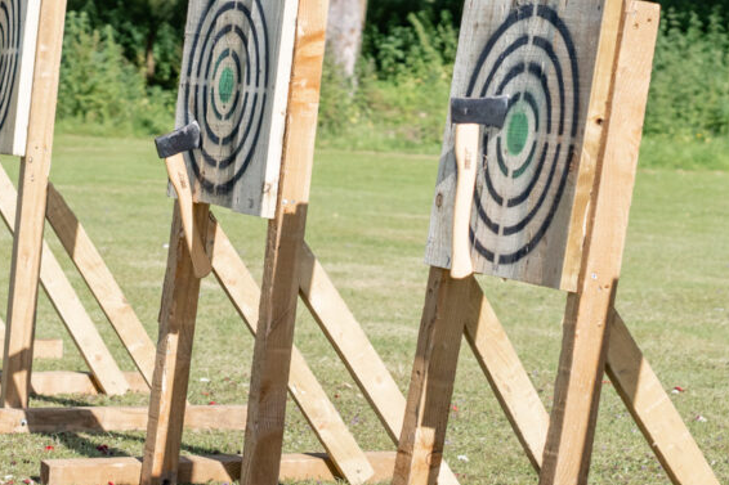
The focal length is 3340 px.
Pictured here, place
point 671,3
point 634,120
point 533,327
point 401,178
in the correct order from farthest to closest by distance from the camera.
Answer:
point 671,3
point 401,178
point 533,327
point 634,120

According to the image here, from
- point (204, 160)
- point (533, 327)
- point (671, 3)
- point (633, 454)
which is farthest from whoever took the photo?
point (671, 3)

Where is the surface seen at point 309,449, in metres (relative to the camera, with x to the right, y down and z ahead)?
(-0.24, 0.90, 14.54)

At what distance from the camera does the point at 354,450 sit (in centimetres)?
1337

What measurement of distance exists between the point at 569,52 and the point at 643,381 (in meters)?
0.94

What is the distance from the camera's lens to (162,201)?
1339 inches

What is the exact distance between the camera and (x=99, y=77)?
5318 cm

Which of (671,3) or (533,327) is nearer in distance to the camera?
(533,327)

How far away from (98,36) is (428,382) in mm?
46703

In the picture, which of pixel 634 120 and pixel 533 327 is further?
pixel 533 327

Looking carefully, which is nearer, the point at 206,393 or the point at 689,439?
the point at 689,439

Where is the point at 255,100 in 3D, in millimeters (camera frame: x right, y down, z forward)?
(-382, -498, 11723)

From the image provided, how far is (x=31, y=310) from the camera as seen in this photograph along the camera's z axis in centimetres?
1424

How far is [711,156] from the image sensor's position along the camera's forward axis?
47.4m

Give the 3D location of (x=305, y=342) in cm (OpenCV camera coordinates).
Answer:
(-34, 59, 1962)

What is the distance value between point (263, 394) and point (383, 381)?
771mm

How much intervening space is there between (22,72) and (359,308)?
313 inches

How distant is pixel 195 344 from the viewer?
19220mm

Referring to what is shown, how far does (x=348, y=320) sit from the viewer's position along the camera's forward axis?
11953 millimetres

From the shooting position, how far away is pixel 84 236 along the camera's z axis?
579 inches

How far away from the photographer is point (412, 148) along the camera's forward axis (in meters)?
48.9

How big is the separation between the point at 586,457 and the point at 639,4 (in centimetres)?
123

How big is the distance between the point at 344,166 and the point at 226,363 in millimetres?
25246
